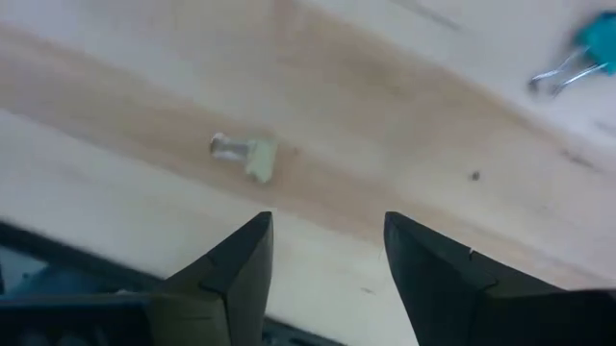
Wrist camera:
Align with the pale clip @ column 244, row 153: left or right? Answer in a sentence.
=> Measured against the claw, the pale clip @ column 244, row 153 lies left.
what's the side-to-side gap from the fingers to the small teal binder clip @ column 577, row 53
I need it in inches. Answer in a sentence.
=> The side-to-side move that centers the gripper on the small teal binder clip @ column 577, row 53 is 2.7 in to the right.
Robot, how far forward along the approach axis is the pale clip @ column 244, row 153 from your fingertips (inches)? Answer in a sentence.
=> The gripper's remaining advance to be level with the pale clip @ column 244, row 153 is 0.8 in.
